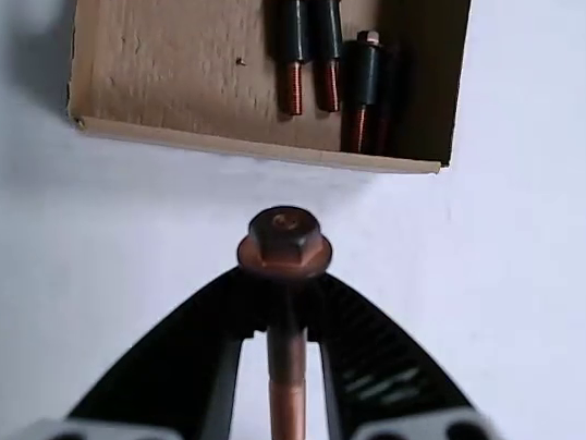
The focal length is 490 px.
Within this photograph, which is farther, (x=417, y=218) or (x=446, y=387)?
(x=417, y=218)

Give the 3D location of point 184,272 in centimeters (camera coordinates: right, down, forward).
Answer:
(-6.3, 3.1, 28.9)

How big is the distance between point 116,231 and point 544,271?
314 mm

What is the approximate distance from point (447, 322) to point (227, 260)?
168mm

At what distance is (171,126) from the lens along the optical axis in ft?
0.92

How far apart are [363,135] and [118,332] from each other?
187mm

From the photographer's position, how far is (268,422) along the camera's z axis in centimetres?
31.0

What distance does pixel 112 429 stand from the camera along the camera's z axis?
77mm

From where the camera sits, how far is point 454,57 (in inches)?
10.82

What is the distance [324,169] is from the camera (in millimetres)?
316

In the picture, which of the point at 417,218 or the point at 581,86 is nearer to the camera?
the point at 417,218

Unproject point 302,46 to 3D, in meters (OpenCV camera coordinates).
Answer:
(0.005, -0.102, 0.287)

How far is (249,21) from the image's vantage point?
292 mm

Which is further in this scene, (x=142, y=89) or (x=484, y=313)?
(x=484, y=313)

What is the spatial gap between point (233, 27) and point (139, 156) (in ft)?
0.31

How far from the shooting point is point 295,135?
0.31m

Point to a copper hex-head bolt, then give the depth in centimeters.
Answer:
(287, 381), 13.0 centimeters

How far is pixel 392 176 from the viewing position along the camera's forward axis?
1.092 feet
